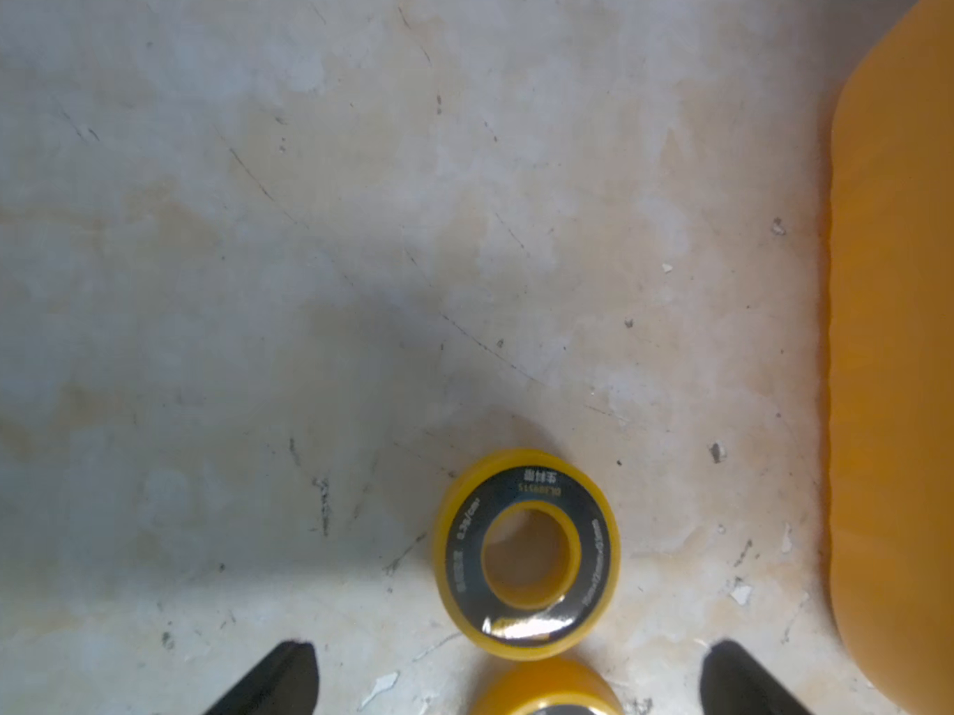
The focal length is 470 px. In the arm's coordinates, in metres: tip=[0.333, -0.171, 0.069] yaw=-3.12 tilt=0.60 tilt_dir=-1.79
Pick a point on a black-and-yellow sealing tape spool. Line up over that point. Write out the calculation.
Black-and-yellow sealing tape spool: at (521, 621)
Spot straight below the gripper: (497, 605)
Error right in the image ≈ 0.007 m
Error up in the image ≈ -0.004 m
Image right, in the arm's axes = (cos(yaw), sin(yaw)) = (cos(-3.12), sin(-3.12)) = (-1.000, -0.022)
Image up, in the arm's axes = (-sin(yaw), cos(yaw)) = (0.022, -1.000)
Move = error right · image right + error up · image up = 0.007 · (-1.000, -0.022) + (-0.004) · (0.022, -1.000) = (-0.007, 0.004) m
Target = tip + move = (0.333, -0.171) + (-0.007, 0.004) = (0.326, -0.167) m
Distance to move = √((-0.007)² + 0.004²) = 0.008 m
Lined up before the move (within 0.02 m)? 0.008 < 0.02, so yes
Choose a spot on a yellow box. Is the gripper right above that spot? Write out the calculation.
Yellow box: at (931, 442)
Spot straight below the gripper: (497, 605)
Error right in the image ≈ 0.109 m
Error up in the image ≈ 0.042 m
Image right, in the arm's axes = (cos(yaw), sin(yaw)) = (cos(-3.12), sin(-3.12)) = (-1.000, -0.022)
Image up, in the arm's axes = (-sin(yaw), cos(yaw)) = (0.022, -1.000)
Move = error right · image right + error up · image up = 0.109 · (-1.000, -0.022) + 0.042 · (0.022, -1.000) = (-0.108, -0.044) m
Target = tip + move = (0.333, -0.171) + (-0.108, -0.044) = (0.225, -0.215) m
Distance to move = √((-0.108)² + (-0.044)²) = 0.117 m
Lined up (within 0.02 m)? 0.117 ≥ 0.02, so no
